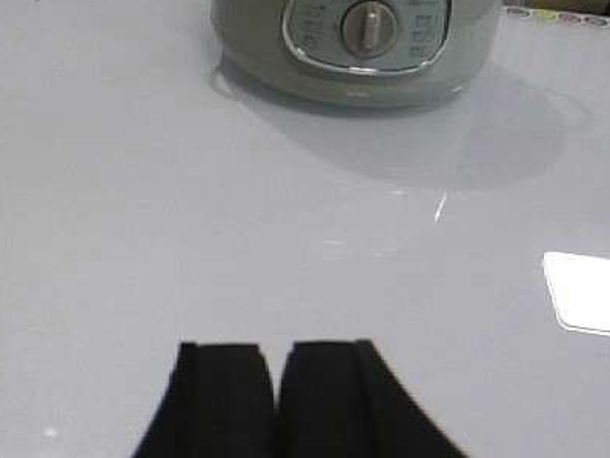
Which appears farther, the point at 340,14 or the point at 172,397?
the point at 340,14

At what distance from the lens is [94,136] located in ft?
1.795

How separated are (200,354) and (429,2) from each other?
47.3 centimetres

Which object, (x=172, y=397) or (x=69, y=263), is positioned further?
(x=69, y=263)

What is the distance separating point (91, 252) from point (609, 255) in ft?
1.080

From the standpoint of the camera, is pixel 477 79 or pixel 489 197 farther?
pixel 477 79

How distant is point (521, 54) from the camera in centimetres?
75.0

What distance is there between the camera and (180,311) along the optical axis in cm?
41.6

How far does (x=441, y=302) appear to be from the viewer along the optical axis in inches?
17.50

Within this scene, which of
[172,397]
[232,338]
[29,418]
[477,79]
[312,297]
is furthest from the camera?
[477,79]

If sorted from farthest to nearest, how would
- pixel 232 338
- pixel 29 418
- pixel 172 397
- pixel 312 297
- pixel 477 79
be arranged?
pixel 477 79 → pixel 312 297 → pixel 232 338 → pixel 29 418 → pixel 172 397

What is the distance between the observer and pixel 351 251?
0.472 m

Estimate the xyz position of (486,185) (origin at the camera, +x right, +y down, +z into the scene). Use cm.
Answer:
(13.1, -3.2, 55.5)

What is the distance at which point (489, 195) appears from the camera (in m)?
0.544

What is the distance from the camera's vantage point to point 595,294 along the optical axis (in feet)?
1.546

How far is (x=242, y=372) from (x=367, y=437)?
0.022 meters

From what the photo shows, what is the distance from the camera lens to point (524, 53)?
2.474 feet

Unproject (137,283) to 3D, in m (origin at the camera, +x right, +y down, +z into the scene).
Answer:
(-0.096, 0.031, 0.430)

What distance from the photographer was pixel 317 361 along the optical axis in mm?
115

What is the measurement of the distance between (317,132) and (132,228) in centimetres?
18.2

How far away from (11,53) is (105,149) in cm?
17.4

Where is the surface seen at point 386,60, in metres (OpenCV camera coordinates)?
(0.060, -0.123, 0.554)

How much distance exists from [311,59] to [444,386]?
0.890ft
